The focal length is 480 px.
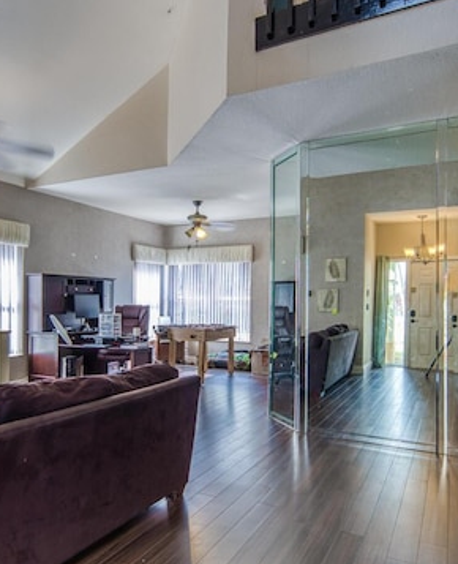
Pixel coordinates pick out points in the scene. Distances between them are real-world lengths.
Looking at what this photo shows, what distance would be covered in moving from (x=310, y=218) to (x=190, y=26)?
1958mm

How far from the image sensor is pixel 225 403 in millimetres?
5430

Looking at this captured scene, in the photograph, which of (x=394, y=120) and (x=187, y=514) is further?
(x=394, y=120)

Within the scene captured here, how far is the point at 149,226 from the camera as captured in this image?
8.77 metres

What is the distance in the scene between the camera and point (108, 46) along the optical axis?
4.42 m

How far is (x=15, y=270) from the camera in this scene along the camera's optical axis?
5987 millimetres

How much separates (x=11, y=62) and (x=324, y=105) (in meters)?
2.62

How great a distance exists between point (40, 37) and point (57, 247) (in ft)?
10.5

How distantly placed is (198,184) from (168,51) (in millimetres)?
1505

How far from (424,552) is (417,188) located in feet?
12.4

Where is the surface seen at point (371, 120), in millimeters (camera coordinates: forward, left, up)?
(4044, -1067, 1210)

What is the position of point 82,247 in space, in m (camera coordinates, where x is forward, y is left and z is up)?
(7.12, 2.27, 0.47)

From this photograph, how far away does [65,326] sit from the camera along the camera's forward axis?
20.4 feet

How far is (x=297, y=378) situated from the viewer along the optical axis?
14.8 feet

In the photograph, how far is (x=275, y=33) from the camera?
317cm

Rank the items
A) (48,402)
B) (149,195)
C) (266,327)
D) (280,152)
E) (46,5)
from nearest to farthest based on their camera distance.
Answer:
(48,402)
(46,5)
(280,152)
(149,195)
(266,327)

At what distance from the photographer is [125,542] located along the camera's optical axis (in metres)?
2.23

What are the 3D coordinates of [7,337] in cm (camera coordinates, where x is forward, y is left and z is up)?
(551, 275, -71)

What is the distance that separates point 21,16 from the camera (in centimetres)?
371

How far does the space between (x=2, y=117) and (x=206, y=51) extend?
2263 mm

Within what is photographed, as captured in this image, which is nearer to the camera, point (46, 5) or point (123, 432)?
point (123, 432)

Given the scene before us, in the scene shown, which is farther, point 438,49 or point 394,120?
point 394,120

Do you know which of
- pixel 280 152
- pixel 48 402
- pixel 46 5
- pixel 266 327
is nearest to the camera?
pixel 48 402
